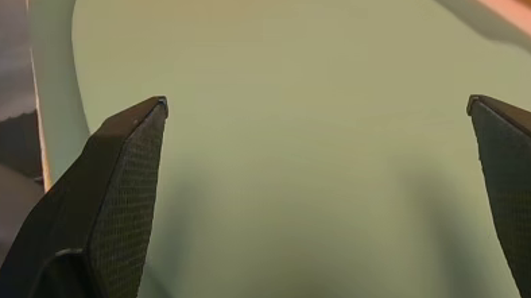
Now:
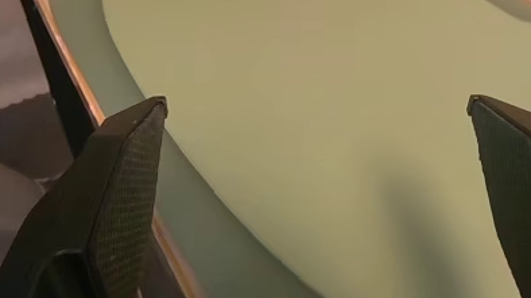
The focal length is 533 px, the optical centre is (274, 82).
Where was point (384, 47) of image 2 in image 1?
[335, 61]
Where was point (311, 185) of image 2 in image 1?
[215, 191]
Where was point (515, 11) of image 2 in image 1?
[489, 31]
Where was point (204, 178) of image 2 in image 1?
hidden
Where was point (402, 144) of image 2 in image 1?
[319, 159]
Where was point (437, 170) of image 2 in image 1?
[346, 188]
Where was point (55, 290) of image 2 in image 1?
on the gripper
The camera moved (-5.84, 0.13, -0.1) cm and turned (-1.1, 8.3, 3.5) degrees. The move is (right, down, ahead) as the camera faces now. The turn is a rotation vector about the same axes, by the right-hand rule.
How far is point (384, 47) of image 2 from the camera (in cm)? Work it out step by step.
Match in image 1: (335, 61)
Lens distortion: small
Corrected for the turn = (335, 61) rotated by (1.1, -8.3, -3.5) degrees = (256, 50)
Parallax in x = 256 - 384 = -128 px
Pixels from centre = 256 - 274 = -18 px
Depth = (focal length × move right - pixels from centre × move ahead) / parallax = (533 × (-5.84) - (-18) × (-0.1)) / (-128) = (-3112.72 - 1.8) / (-128) = -3114.52 / (-128) = 24.3 cm
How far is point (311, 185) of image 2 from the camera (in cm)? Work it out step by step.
Match in image 1: (215, 191)
Lens distortion: small
Corrected for the turn = (215, 191) rotated by (1.1, -8.3, -3.5) degrees = (142, 189)
Parallax in x = 142 - 311 = -169 px
Pixels from centre = 142 - 274 = -132 px
Depth = (focal length × move right - pixels from centre × move ahead) / parallax = (533 × (-5.84) - (-132) × (-0.1)) / (-169) = (-3112.72 - 13.2) / (-169) = -3125.92 / (-169) = 18.5 cm
